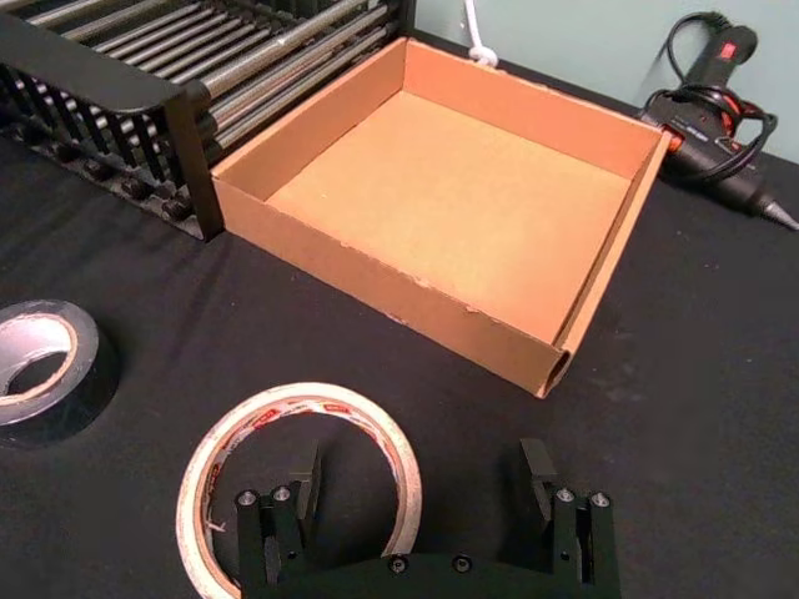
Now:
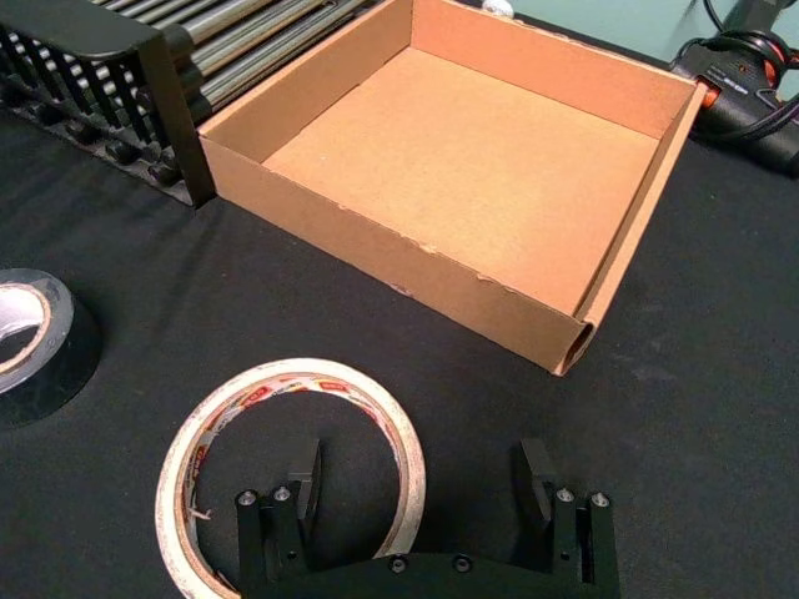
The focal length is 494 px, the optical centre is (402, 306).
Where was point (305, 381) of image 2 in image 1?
[310, 403]
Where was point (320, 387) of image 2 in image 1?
[324, 409]
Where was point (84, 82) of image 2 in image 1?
[100, 124]
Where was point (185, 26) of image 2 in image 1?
[203, 81]
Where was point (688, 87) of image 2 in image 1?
[655, 135]
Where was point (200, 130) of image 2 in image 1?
[213, 172]
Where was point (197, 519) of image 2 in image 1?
[213, 531]
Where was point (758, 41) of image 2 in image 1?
[715, 95]
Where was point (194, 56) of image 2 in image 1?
[210, 108]
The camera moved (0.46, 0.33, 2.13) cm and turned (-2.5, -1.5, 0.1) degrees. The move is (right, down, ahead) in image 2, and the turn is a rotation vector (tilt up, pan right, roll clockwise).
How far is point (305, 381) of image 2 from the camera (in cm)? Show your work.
Same point in image 1: (310, 403)
Lens distortion: small
With the camera's turn undone = (310, 403) rotated by (2.5, 1.5, -0.1) degrees = (324, 381)
Shift in x = 324 - 305 = 19 px
Pixels from centre = 324 - 402 = -78 px
Depth = (focal length * move right - pixels from centre * move ahead) / shift = (494 * 0.46 - (-78) * 2.13) / 19 = (227.24 - (-166.14)) / 19 = 393.38 / 19 = 20.7 cm
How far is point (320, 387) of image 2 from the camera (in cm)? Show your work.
Same point in image 1: (324, 409)
Lens distortion: small
With the camera's turn undone = (324, 409) rotated by (2.5, 1.5, -0.1) degrees = (338, 386)
Shift in x = 338 - 320 = 18 px
Pixels from centre = 338 - 402 = -64 px
Depth = (focal length * move right - pixels from centre * move ahead) / shift = (494 * 0.46 - (-64) * 2.13) / 18 = (227.24 - (-136.32)) / 18 = 363.56 / 18 = 20.2 cm
